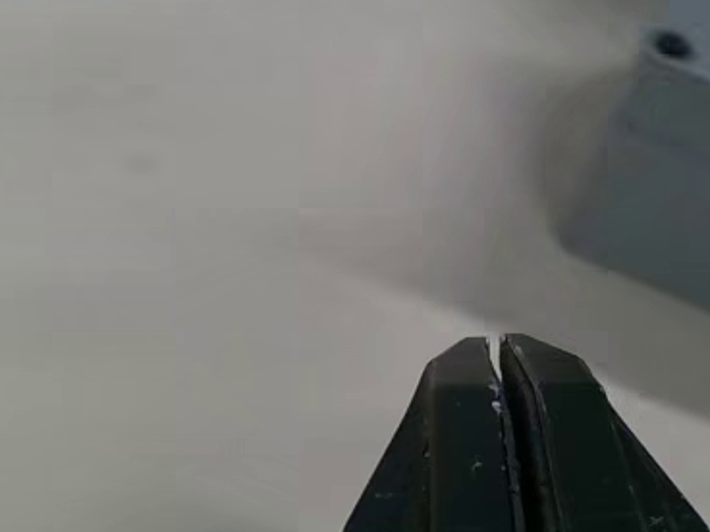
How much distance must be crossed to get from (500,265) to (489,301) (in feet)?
0.034

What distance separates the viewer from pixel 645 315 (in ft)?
0.545

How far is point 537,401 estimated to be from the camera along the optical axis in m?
0.073

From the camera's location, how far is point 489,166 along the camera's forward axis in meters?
0.187

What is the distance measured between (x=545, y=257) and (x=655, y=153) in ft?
0.129

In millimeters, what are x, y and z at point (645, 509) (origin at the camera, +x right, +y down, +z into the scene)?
(25, 21, 62)

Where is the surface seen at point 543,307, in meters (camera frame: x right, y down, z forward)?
(0.042, 0.009, 0.166)

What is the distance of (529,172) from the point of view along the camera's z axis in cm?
18.7

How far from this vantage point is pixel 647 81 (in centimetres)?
13.2

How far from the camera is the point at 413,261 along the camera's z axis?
0.170 m

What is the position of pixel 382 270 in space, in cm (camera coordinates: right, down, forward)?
(0.7, 0.1, 16.8)

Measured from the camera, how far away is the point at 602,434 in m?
0.068

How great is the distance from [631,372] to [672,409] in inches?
0.45

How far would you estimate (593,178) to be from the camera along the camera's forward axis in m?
0.155

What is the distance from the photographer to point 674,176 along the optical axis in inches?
5.69
